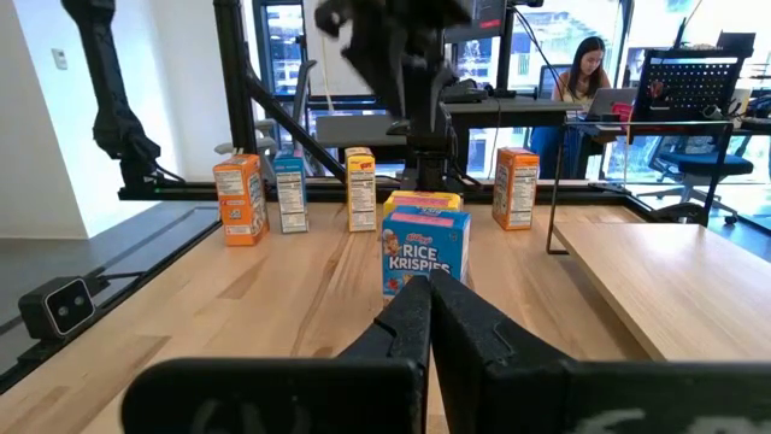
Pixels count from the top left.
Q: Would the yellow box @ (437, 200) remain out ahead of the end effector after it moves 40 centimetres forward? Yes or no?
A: No
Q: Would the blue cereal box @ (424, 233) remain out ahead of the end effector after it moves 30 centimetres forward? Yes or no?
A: No
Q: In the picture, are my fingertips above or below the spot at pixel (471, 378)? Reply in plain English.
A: The fingertips appear above the spot at pixel (471, 378) in the picture.
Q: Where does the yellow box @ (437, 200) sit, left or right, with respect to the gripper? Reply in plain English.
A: In this image, the yellow box @ (437, 200) sits on the gripper's right.
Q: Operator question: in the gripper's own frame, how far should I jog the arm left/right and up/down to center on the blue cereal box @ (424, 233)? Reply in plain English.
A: The sideways and vertical offset from the gripper's axis to the blue cereal box @ (424, 233) is 1.6 centimetres right and 7.6 centimetres down.
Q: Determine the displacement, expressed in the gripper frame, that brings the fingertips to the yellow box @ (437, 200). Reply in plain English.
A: In the end effector's own frame, reaching the yellow box @ (437, 200) takes a move of 3.4 centimetres right, 6.7 centimetres down and 27.7 centimetres forward.
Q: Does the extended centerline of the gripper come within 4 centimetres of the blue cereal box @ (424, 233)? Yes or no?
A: No
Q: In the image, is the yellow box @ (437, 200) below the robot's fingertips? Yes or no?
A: No.
